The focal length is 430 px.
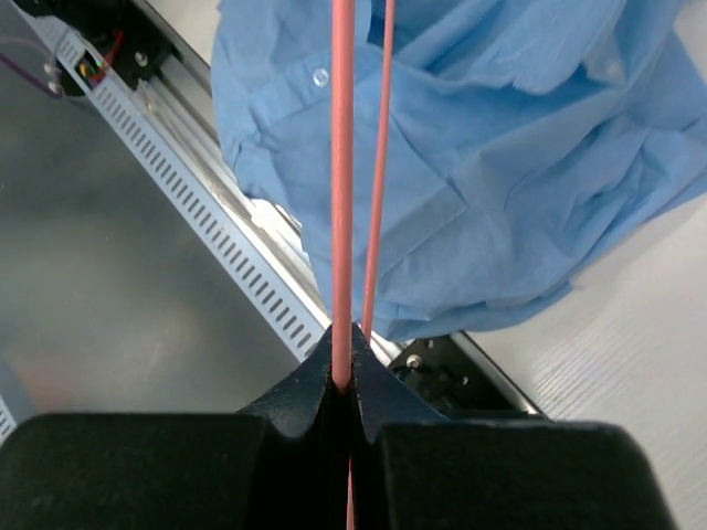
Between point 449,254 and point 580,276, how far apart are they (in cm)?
13.9

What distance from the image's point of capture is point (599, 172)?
30.0cm

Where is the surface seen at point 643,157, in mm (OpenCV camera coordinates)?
(206, -79, 304)

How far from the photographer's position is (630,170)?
304 millimetres

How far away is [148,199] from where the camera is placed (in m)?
0.472

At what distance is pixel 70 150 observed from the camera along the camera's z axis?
51.6cm

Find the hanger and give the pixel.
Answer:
(341, 167)

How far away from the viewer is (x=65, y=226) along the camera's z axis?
51.0 cm

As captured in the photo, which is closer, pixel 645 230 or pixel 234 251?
pixel 645 230

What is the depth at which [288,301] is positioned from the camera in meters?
0.410

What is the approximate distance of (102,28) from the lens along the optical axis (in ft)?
1.576

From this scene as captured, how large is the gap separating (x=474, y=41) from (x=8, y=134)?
59.1 cm

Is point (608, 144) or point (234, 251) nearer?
point (608, 144)

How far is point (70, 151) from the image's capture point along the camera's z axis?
51.6 centimetres

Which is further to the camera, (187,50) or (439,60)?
(187,50)

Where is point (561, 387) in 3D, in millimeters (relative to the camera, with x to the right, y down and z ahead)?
(161, 92, 332)

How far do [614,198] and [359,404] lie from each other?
0.295 m
